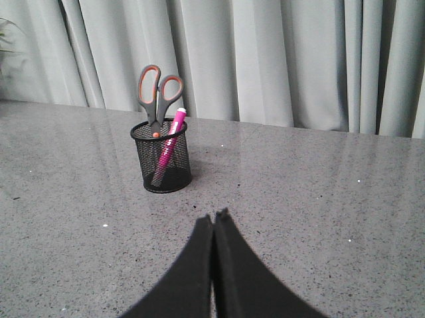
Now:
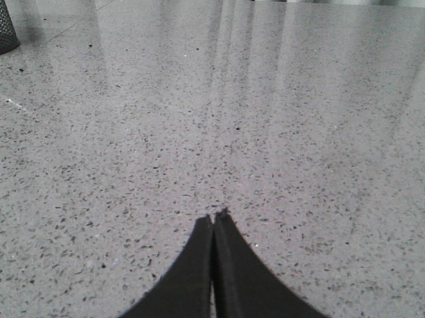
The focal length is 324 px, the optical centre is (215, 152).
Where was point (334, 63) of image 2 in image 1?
out of view
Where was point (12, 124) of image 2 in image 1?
hidden
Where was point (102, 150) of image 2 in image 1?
hidden
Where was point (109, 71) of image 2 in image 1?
[252, 215]
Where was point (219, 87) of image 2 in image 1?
[337, 244]
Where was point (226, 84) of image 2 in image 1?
[343, 242]
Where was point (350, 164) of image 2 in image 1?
out of view
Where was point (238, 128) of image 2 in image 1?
[350, 295]
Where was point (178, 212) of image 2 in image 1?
out of view
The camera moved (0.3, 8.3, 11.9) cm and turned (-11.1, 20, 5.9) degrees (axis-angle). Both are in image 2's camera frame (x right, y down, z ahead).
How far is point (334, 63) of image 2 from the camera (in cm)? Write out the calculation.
In image 1: out of view, so can't triangulate
Estimated depth ≈ 35.5 cm
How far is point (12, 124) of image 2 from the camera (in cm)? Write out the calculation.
In image 1: hidden, so can't triangulate
Estimated depth ≈ 24.6 cm
